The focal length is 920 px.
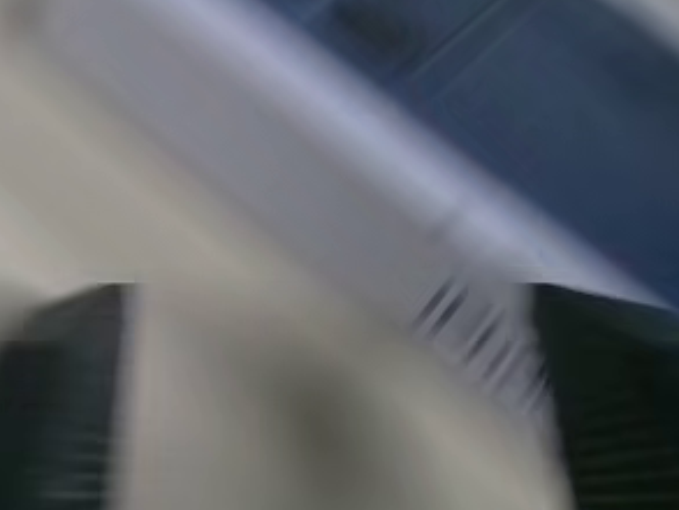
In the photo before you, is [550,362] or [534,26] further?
[534,26]

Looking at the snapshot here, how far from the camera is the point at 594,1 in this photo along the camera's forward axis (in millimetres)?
174

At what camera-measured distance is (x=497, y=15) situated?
15.4 cm

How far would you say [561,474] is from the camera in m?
0.090

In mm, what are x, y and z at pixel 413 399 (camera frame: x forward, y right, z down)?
(123, 10, 19)

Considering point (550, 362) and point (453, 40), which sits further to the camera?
point (453, 40)

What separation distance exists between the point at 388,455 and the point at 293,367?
0.016 metres

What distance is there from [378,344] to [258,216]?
0.080ft

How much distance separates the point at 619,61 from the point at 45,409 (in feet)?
0.415

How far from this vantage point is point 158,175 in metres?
0.129

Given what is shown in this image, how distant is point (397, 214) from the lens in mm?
117

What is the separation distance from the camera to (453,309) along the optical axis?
0.120 m

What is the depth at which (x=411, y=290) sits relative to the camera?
12.2 centimetres

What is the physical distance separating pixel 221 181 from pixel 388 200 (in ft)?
0.084

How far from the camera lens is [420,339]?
12.5 cm

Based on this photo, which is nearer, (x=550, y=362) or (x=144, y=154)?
(x=550, y=362)

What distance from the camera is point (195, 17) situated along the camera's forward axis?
119mm

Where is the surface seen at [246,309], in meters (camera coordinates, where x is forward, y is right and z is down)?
(0.121, -0.012, 0.007)

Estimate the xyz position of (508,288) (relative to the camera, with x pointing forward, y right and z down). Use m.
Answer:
(0.115, 0.020, 0.004)

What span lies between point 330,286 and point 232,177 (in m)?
0.020

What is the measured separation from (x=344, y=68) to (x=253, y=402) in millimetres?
47
